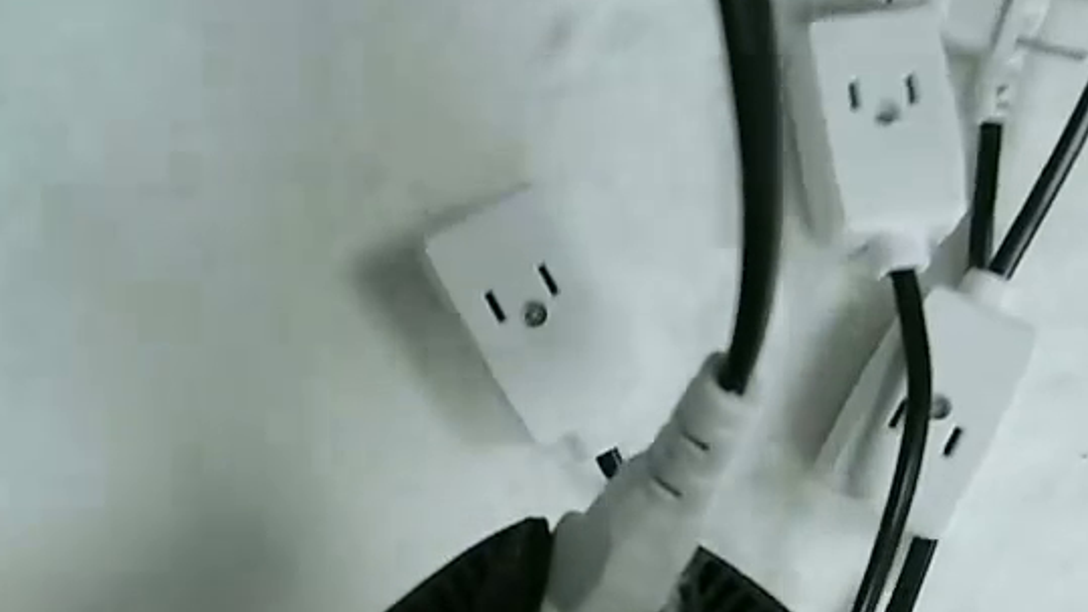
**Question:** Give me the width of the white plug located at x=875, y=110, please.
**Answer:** Around 32 mm across.

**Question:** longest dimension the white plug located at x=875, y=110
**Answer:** 54 mm.

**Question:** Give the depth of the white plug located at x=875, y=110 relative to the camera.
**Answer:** Somewhere near 189 mm.

